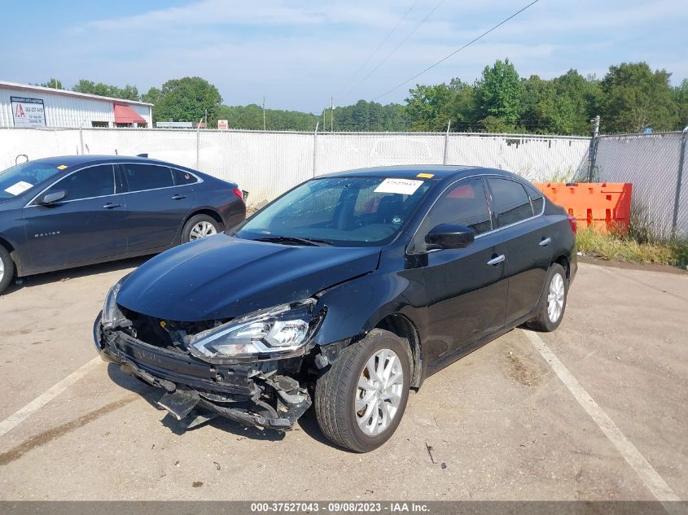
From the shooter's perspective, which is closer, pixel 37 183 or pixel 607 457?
pixel 607 457

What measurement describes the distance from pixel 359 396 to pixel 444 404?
1.04 metres

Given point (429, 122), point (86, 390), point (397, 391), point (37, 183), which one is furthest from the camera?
point (429, 122)

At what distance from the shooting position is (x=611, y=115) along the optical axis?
227ft

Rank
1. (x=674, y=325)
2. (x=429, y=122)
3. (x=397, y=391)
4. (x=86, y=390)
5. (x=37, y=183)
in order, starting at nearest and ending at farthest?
(x=397, y=391)
(x=86, y=390)
(x=674, y=325)
(x=37, y=183)
(x=429, y=122)

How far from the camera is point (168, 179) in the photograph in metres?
8.37

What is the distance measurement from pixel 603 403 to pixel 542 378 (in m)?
0.52

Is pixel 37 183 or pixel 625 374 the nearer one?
pixel 625 374

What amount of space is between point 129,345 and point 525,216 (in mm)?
3421

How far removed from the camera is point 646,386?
175 inches

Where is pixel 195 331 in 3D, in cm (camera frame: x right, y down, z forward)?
(-82, 41, 318)

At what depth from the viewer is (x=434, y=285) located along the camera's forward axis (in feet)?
12.5

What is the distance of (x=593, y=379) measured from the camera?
4.58 m

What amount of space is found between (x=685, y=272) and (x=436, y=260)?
21.1 feet

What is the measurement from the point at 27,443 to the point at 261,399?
5.26 feet

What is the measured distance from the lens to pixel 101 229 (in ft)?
24.5

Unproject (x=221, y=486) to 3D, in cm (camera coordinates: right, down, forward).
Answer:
(-66, 123, 312)

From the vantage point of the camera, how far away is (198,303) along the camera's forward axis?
3.21 m

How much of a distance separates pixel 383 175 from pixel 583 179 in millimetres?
10944

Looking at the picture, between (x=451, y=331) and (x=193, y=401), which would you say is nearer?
(x=193, y=401)

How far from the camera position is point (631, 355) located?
201 inches

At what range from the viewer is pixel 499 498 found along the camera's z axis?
9.98 feet

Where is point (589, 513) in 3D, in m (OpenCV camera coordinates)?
(1.24, 1.30, 2.93)
